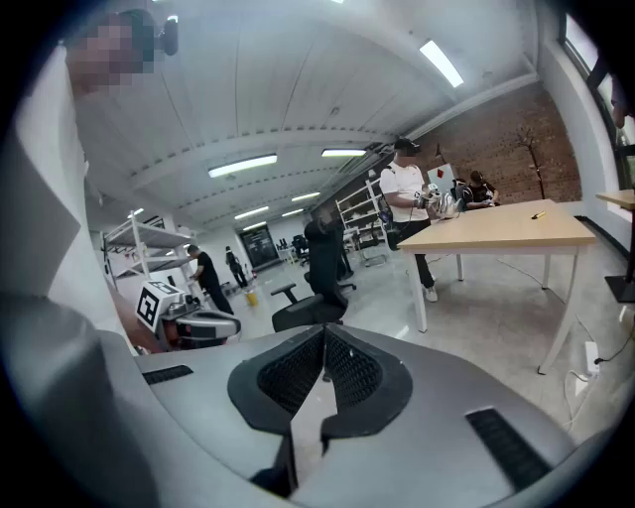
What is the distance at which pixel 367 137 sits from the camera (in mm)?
2434

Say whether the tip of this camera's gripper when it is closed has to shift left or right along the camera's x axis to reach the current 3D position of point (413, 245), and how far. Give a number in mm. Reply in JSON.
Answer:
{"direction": "right", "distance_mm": 492}

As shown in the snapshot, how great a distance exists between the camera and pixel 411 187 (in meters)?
1.139

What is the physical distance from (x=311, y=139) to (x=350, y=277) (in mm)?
2437

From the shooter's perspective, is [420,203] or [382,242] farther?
[382,242]

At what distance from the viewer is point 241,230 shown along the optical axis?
458.4cm

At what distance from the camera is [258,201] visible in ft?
13.567

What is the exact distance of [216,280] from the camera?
1999mm

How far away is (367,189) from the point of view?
144.61 inches

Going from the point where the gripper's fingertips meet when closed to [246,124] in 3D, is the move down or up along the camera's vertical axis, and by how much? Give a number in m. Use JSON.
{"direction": "up", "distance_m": 1.677}

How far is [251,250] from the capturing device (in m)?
4.562

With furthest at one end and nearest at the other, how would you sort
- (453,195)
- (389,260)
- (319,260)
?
(389,260) > (453,195) > (319,260)

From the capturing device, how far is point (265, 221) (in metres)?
4.770

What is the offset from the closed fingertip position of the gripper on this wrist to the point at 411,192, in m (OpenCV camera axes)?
(0.779, -0.579, 1.032)

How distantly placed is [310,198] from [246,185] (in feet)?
7.622

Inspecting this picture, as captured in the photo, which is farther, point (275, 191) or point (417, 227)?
point (275, 191)

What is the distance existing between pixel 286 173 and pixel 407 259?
10.595 ft

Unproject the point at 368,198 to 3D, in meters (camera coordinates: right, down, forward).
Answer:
(1.241, -1.460, 3.776)

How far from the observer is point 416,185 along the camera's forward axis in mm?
1142

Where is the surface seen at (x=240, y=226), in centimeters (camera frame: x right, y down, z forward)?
(-275.6, -91.5, 468.6)

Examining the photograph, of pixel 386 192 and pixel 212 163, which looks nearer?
pixel 386 192

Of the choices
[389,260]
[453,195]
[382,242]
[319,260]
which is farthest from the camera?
[382,242]

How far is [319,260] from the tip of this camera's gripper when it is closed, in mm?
897

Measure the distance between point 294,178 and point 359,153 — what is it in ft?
5.470

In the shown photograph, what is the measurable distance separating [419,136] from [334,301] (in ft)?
11.488

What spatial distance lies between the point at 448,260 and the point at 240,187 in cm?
405.3

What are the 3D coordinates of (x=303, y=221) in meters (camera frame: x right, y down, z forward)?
(-0.627, -1.064, 4.909)
